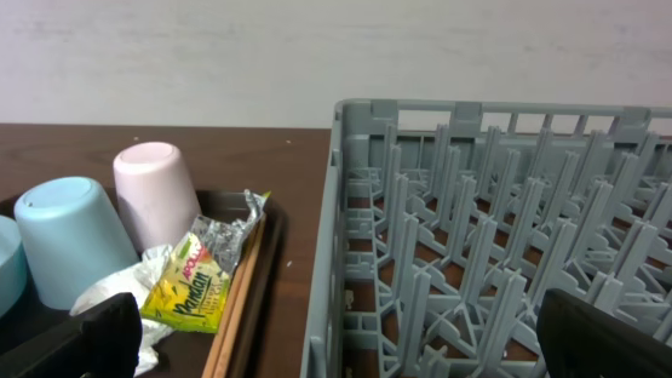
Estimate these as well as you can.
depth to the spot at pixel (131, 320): 4 inches
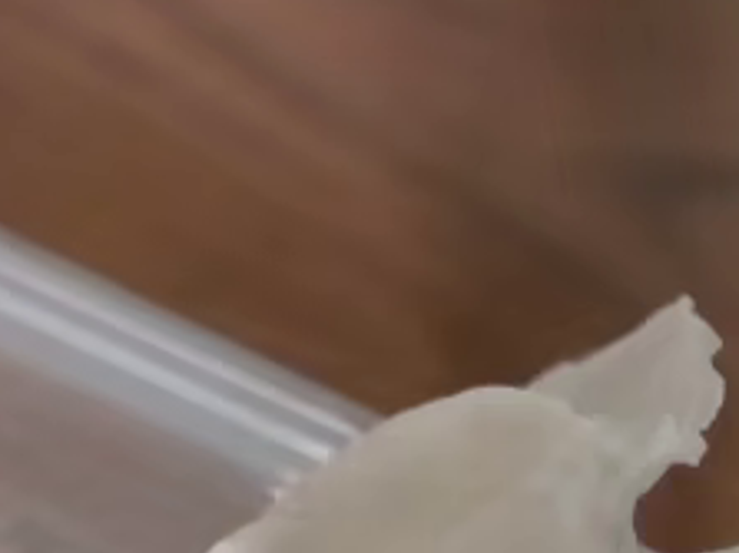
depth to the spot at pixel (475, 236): 14 inches
